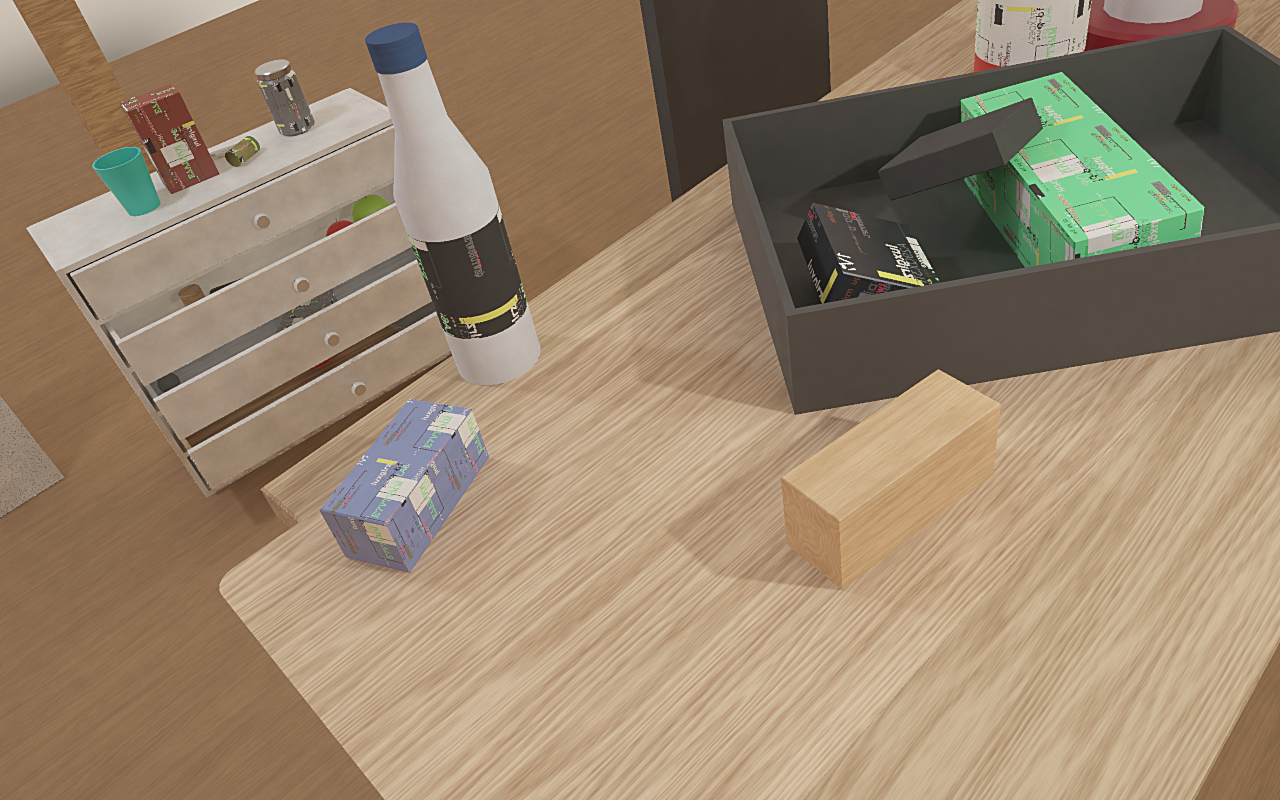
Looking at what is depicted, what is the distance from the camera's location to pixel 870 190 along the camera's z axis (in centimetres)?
76.3

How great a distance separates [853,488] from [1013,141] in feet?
0.962

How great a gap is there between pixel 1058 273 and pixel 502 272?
1.082 ft

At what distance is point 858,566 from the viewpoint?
0.484 meters

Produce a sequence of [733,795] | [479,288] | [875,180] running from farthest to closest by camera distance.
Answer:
[875,180] > [479,288] > [733,795]

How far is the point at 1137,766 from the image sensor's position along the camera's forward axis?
15.64 inches

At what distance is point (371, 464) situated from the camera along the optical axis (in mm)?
553

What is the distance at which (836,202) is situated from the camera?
75.8 centimetres

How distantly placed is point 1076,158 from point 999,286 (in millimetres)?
142

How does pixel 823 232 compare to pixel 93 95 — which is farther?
pixel 93 95

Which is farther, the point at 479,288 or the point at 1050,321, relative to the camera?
the point at 479,288

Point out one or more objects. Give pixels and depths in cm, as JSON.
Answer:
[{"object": "block", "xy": [889, 476], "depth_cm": 46.8}]

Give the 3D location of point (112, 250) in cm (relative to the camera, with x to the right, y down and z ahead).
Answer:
(-90.0, -25.5, 164.7)

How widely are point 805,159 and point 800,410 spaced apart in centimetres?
26.2

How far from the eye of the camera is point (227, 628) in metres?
1.691

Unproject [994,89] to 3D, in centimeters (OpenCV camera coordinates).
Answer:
(26.9, -23.5, 73.2)

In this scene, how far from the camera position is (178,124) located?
171.4cm

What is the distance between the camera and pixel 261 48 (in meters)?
4.097
